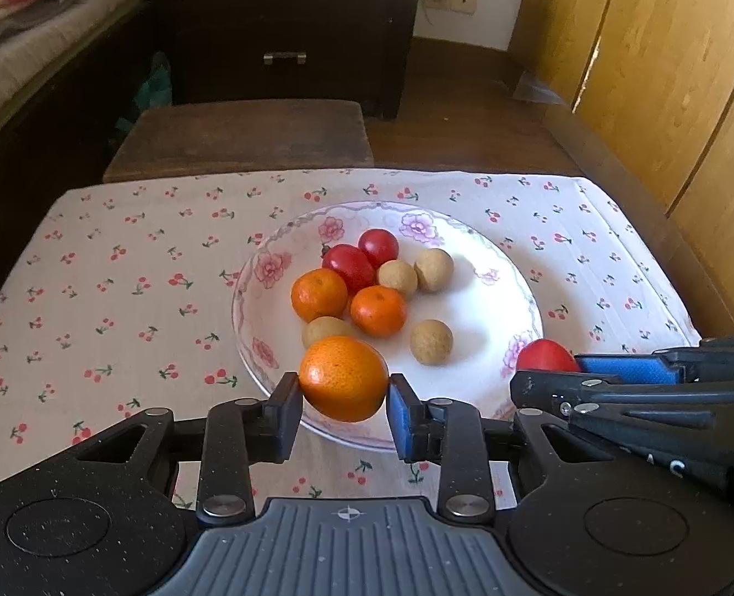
The distance between the lens and the point at [476, 12] is 106.6 cm.
Between the point at [163, 131] and the point at [209, 81], the nearer to the camera turns out to be the point at [163, 131].
Relative to the camera, the point at [471, 153] sits at a depth of 91.2 cm.
The camera is separated from the point at [401, 44] by 79.5 cm.
Measured from the camera, the point at [394, 102] is 91.4 cm away.
The direct distance between the point at [471, 153] and the point at [394, 102] works out to 22.2 cm.
From the viewpoint of this photo, the point at [25, 190] is 31.4 cm away.
